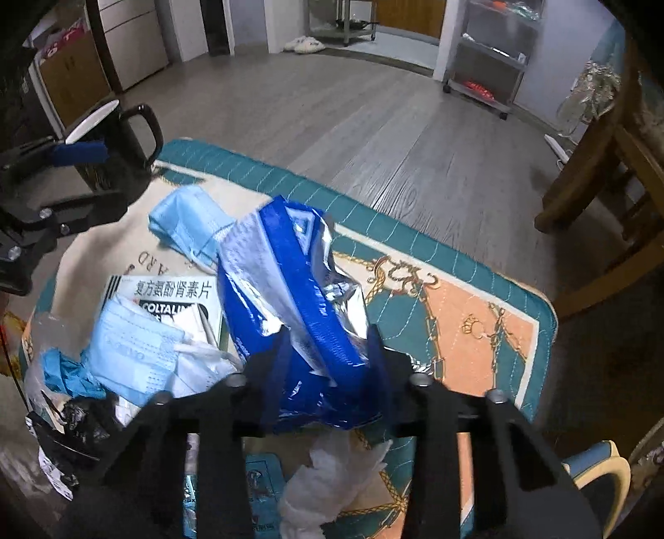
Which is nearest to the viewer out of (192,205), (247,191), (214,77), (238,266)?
(238,266)

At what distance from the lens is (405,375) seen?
0.080m

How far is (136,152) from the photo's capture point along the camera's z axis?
8.06 inches

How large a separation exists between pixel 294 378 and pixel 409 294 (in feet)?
0.345

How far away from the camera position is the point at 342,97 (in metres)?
0.802

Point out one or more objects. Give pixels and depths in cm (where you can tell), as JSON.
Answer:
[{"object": "black plastic scrap", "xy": [75, 423]}, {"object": "medicine box", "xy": [166, 294], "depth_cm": 15.8}, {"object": "blue bin", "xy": [602, 469]}, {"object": "blue blister pack", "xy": [257, 489]}, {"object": "blue foil wrapper", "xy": [299, 299], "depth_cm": 11.9}]

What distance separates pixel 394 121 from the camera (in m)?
0.715

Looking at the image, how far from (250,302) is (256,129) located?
746mm

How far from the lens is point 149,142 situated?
714 mm

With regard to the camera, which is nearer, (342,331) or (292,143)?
(342,331)

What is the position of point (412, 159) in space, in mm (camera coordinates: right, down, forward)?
(226, -304, 615)

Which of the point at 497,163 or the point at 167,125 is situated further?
the point at 167,125

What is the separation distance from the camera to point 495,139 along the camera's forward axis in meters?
0.718

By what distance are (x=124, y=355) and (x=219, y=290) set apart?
0.237ft

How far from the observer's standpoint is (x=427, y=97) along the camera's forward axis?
0.849m

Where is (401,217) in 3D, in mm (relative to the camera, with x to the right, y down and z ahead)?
(154, -115, 514)

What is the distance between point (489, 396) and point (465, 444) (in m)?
0.105

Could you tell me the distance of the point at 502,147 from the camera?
0.693 m
